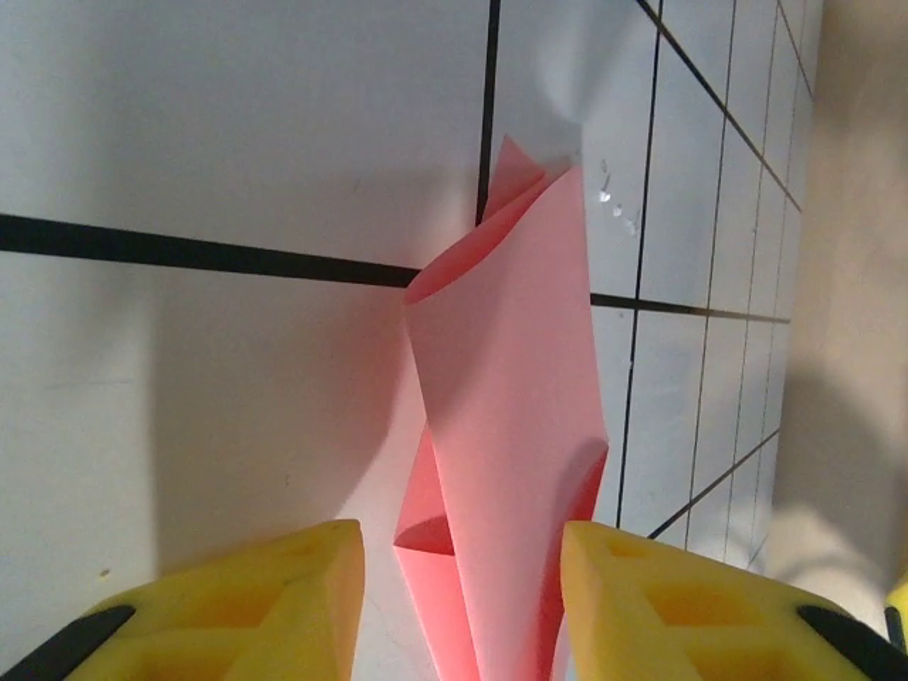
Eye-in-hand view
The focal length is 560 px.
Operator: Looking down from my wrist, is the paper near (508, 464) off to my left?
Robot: no
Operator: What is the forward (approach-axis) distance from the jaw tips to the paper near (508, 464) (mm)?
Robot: approximately 36 mm
